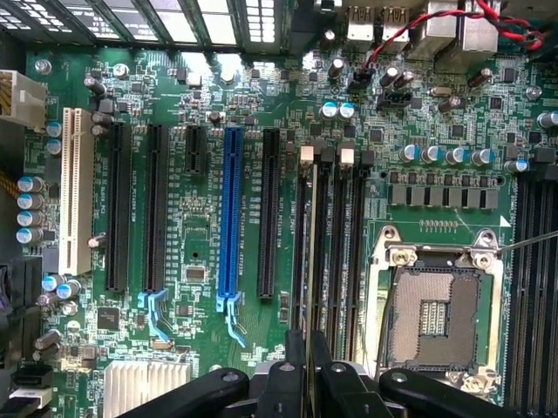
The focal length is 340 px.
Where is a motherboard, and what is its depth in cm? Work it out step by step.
Pixel: (229, 200)
Endpoints: (18, 232), (513, 234)
Apparent span = √((513 − 18)² + (234 − 232)²) = 495 px
True span ≈ 27.1 cm
Distance from the camera = focal length × true span ÷ apparent span = 340 × 27.1 ÷ 495 = 18.6 cm
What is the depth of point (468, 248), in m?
0.191
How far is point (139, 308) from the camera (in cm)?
19.1
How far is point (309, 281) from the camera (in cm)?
18.8
